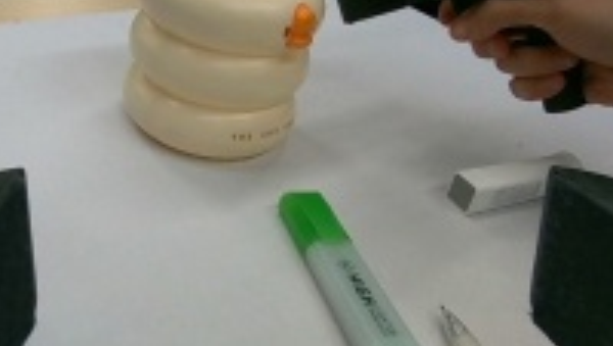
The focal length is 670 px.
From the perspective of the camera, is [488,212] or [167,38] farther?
[488,212]

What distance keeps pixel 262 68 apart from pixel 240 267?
10.4cm

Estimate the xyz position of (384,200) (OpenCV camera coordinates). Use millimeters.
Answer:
(43, 15, 387)

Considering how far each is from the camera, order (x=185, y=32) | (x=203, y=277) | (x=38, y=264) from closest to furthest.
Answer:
(x=38, y=264) → (x=203, y=277) → (x=185, y=32)

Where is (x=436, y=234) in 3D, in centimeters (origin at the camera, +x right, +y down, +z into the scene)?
(6.9, 3.3, 37.2)

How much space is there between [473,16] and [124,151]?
0.208 m

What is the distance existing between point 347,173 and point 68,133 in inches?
6.45

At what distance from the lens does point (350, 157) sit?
1.370 ft

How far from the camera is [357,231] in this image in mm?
356

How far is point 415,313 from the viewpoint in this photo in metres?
0.313

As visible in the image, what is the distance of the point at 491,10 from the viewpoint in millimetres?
374

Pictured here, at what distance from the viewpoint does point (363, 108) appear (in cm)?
48.1

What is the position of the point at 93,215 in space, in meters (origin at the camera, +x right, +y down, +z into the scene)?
(-0.101, 0.020, 0.307)

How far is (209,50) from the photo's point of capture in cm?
33.5

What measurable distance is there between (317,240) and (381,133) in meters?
0.159

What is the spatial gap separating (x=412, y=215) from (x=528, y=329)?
8.7 centimetres

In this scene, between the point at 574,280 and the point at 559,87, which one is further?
the point at 559,87

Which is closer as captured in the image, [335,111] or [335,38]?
[335,111]

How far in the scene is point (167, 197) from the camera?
0.335 m

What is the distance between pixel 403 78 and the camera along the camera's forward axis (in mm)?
546

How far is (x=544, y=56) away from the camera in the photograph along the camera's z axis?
387mm

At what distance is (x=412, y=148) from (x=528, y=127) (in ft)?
0.407

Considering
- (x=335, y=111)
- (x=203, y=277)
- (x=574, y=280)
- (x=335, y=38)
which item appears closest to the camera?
(x=574, y=280)
